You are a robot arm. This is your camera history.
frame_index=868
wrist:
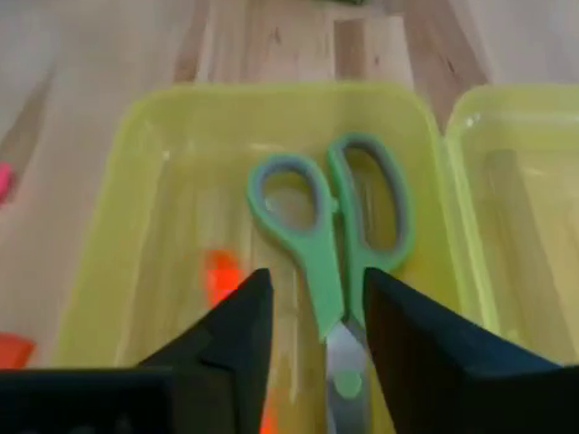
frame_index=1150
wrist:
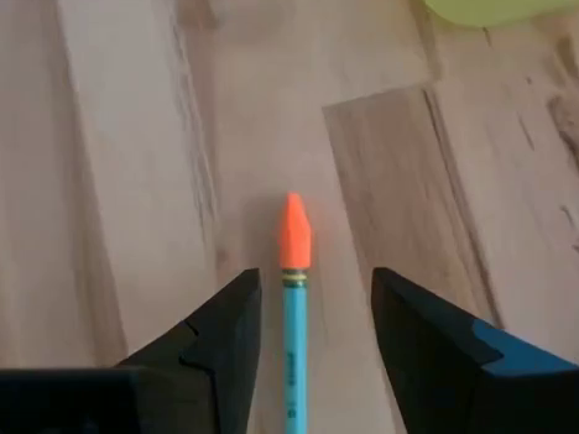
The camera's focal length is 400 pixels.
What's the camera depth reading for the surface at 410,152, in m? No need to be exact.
~0.14 m.

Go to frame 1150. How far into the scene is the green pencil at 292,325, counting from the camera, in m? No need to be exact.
~0.13 m.

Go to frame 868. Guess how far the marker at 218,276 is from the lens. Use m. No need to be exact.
~0.18 m.

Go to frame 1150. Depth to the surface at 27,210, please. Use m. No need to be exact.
~0.15 m.

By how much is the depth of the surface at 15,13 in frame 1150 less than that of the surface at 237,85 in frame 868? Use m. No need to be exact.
0.04 m.

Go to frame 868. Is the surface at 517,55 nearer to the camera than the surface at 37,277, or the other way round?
The surface at 37,277.

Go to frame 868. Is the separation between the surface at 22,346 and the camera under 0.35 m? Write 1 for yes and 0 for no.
1

